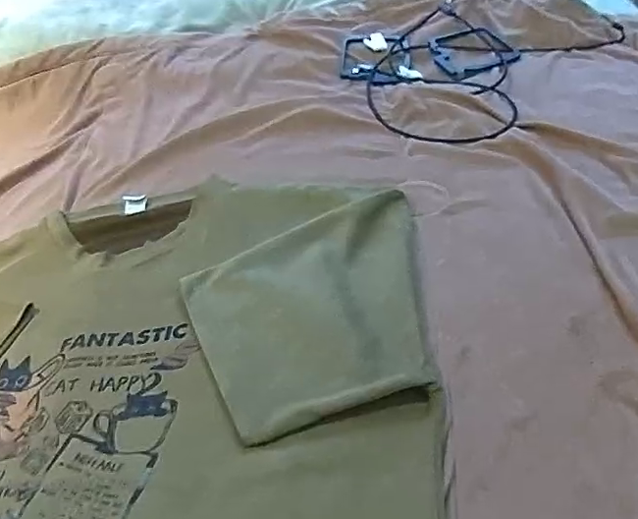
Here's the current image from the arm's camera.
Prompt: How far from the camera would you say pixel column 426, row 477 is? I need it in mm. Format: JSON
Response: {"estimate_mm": 382}

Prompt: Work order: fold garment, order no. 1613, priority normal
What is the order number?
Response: Order no. 1613

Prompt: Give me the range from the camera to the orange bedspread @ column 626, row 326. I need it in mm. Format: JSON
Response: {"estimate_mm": 445}

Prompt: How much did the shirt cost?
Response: I can't tell the shirt's price from the photo.

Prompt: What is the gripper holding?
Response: Nothing; no gripper is visible

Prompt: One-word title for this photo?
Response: Laundry

